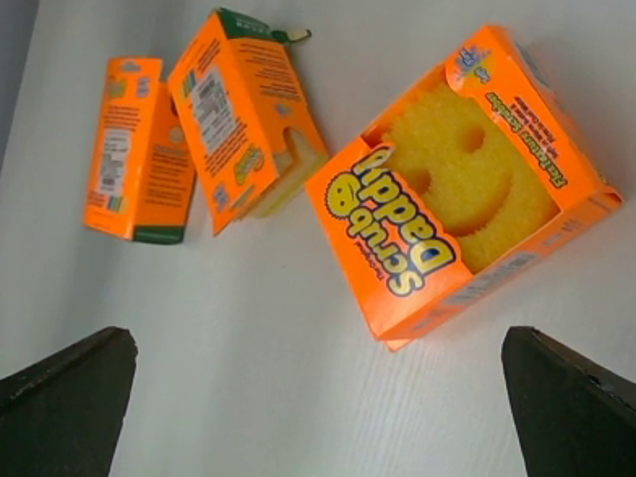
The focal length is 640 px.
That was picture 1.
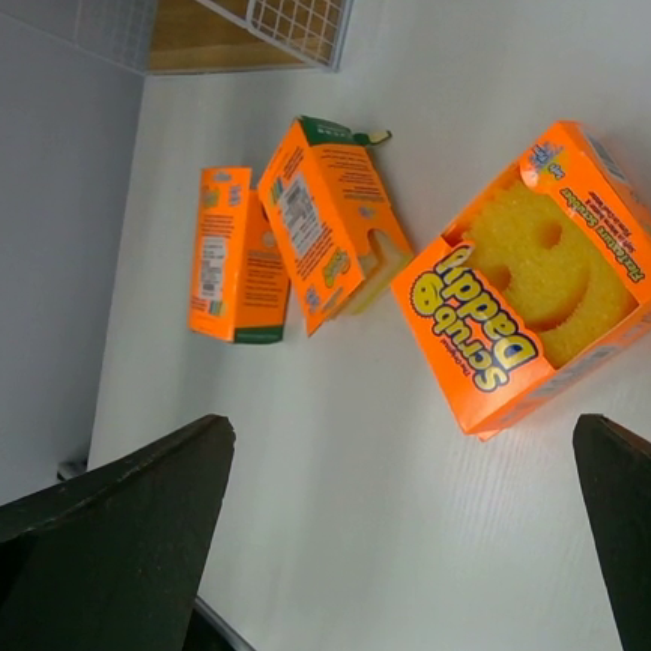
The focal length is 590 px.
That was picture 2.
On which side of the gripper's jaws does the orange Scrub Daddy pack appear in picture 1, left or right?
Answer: Right.
